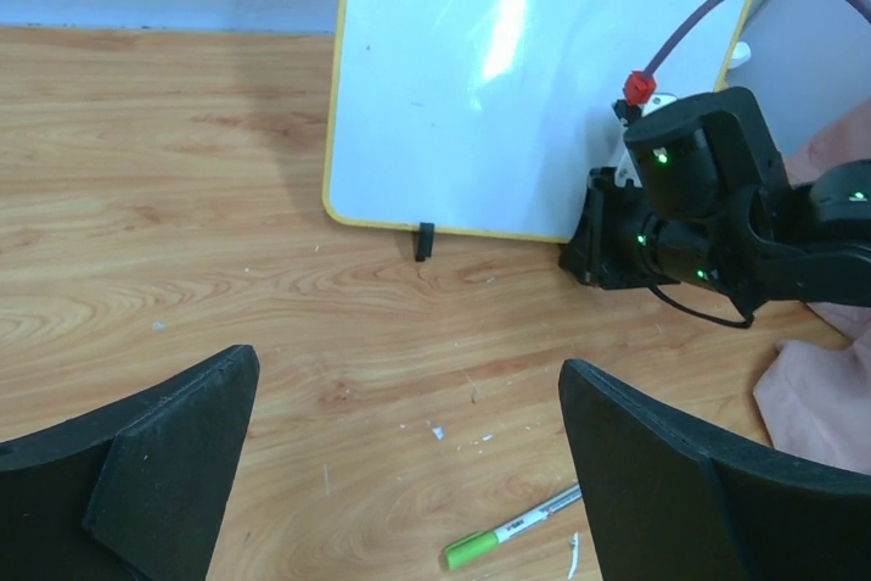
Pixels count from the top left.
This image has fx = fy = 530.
Along the tool axis, the whiteboard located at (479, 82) sits beyond the tool tip by 33.2 centimeters.
The gap from the gripper tips to the green cap is around 27.8 centimeters.
For the fingers to line up with the whiteboard, the hand should shift 5.3 centimeters right.
